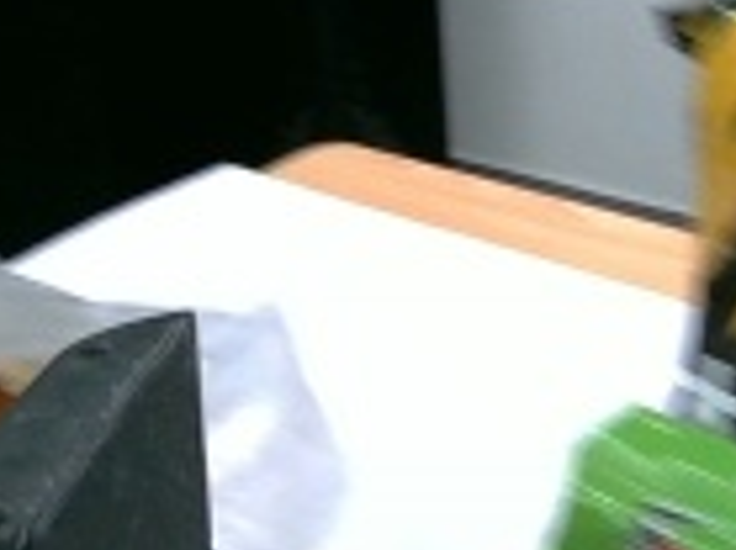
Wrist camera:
The range from the camera to the point at (616, 198) is 1.76 m.
The point at (140, 76) is at a depth of 1.63 m.
From the viewpoint of this photo, the point at (299, 298) is 0.54 m away.
The range from the camera to the point at (410, 29) is 1.60 m.
In this photo, of the point at (140, 87) and the point at (563, 468), the more distant one is the point at (140, 87).
Relative to the camera, the point at (452, 515) sits at a depth of 0.40 m.
